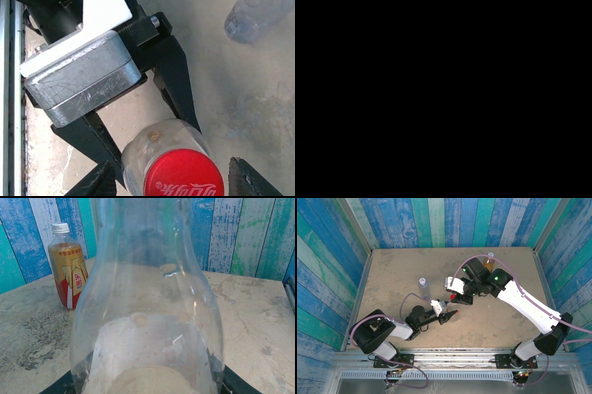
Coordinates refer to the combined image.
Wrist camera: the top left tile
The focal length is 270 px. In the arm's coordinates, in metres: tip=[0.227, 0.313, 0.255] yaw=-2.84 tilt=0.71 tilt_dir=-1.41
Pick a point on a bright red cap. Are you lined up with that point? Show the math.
Bright red cap: pixel (182, 191)
Where the gripper would land if lowered vertically: (171, 172)
Gap right in the image ≈ 0.004 m
Gap up in the image ≈ -0.007 m
Image right, in the arm's axes = (cos(yaw), sin(yaw)) = (cos(-2.84), sin(-2.84)) = (-0.955, -0.297)
Image up, in the arm's axes = (-sin(yaw), cos(yaw)) = (0.297, -0.955)
Move = gap right * image right + gap up * image up = 0.004 * (-0.955, -0.297) + (-0.007) * (0.297, -0.955) = (-0.006, 0.005) m
Target = tip + move = (0.227, 0.313) + (-0.006, 0.005) = (0.221, 0.318) m
Length of the move = sqrt((-0.006)^2 + 0.005^2) = 0.008 m
Lined up (within 0.02 m)? 0.008 < 0.02, so yes
